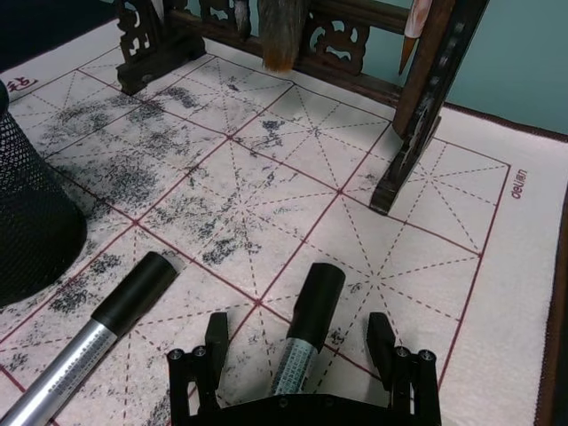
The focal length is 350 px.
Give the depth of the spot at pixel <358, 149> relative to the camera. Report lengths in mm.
280 millimeters

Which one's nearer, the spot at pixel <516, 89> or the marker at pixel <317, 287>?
The marker at pixel <317, 287>

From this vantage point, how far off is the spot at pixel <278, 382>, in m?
0.161 meters

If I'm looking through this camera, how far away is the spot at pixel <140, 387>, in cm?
17.0 centimeters

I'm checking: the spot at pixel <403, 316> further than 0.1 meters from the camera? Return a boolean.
True

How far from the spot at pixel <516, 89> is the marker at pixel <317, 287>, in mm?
247 millimeters

